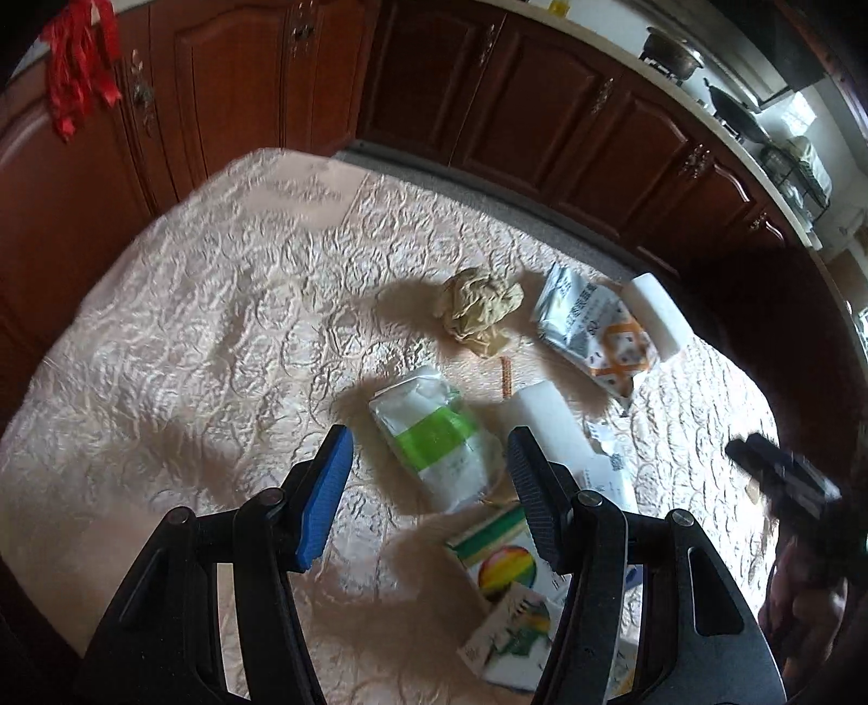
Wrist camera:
Q1. Before I pick it up, is the crumpled beige paper ball wider than 2 centimetres?
A1. yes

Q2. Tell me how far into the scene the white sponge block sits, measured from the camera. Measure in centimetres.
A2. 17.8

Q3. How distant is the crumpled beige paper ball located at [480, 309] from the white sponge block located at [545, 423], in centimetres?
A3. 7.9

